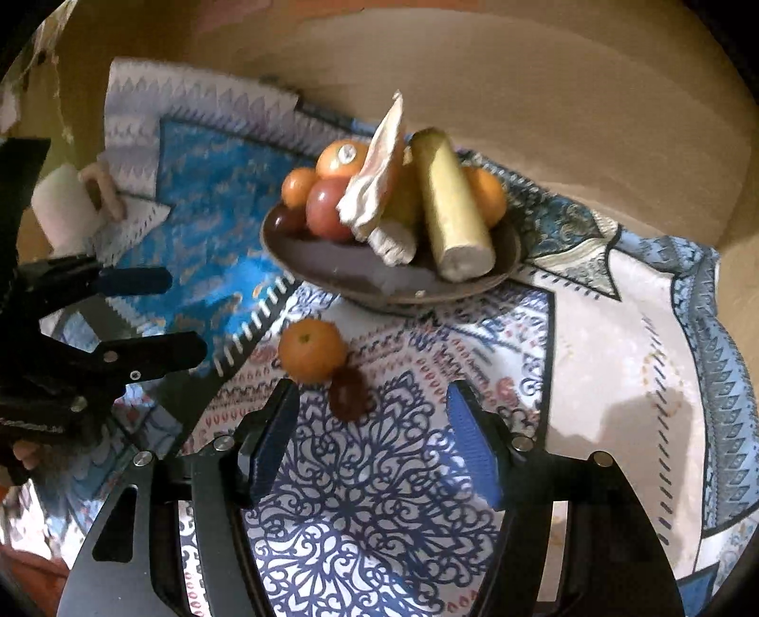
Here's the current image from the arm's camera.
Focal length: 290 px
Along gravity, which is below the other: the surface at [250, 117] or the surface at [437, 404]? The surface at [437, 404].
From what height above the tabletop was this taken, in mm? 132 mm.
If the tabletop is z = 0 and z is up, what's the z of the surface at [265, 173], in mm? 32 mm.
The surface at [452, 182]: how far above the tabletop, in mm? 63 mm.
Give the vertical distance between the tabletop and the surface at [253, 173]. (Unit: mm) 35 mm.
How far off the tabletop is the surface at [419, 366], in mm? 0 mm.
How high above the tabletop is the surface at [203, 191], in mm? 23 mm.
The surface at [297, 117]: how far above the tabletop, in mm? 82 mm.
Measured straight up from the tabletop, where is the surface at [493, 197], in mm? 43 mm.
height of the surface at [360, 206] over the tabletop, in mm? 71 mm.
